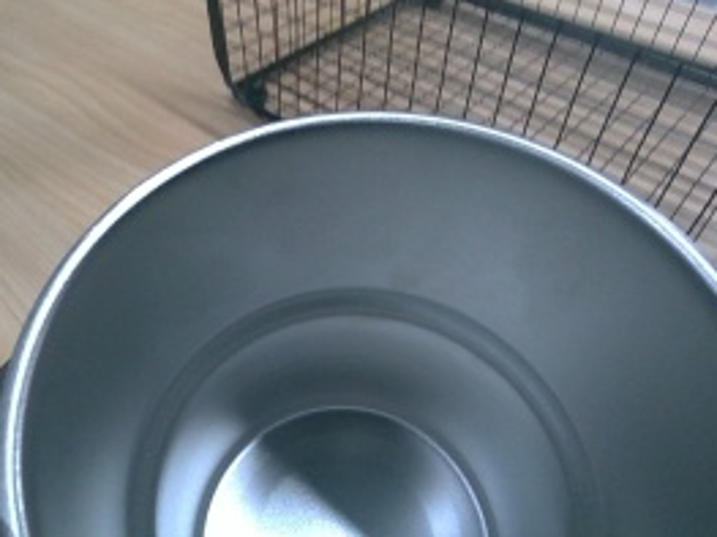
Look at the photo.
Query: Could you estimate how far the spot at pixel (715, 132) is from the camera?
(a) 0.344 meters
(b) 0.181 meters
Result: a
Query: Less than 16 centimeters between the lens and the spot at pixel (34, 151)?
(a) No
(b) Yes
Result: a
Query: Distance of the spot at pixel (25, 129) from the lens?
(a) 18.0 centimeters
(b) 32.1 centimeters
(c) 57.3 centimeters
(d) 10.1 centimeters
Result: b
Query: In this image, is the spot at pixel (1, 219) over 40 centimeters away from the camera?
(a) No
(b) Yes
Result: a
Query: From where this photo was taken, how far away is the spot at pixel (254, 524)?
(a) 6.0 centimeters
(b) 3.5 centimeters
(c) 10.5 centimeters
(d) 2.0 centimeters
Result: c
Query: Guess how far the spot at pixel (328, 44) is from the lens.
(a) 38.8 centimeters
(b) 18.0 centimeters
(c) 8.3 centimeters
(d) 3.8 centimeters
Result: a
